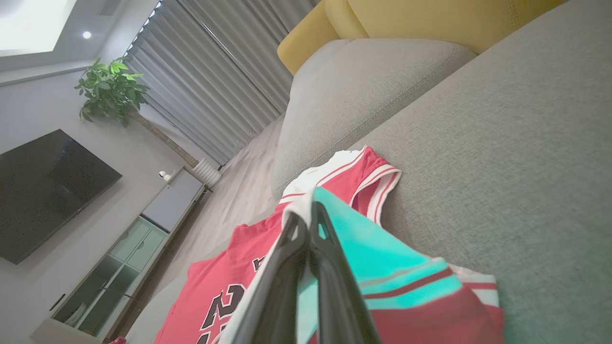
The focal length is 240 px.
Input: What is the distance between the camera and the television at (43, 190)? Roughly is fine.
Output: 6 feet.
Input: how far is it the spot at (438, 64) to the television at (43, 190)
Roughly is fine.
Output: 9 feet.
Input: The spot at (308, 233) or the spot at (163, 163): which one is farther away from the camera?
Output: The spot at (163, 163).
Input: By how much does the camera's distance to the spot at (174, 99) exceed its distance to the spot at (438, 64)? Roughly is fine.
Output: 10 feet.
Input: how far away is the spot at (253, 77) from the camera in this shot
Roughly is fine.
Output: 11 feet.
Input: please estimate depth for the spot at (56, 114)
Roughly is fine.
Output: 8 feet.
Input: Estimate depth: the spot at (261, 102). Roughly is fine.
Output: 12 feet.
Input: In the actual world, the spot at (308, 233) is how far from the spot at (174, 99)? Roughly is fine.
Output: 14 feet.
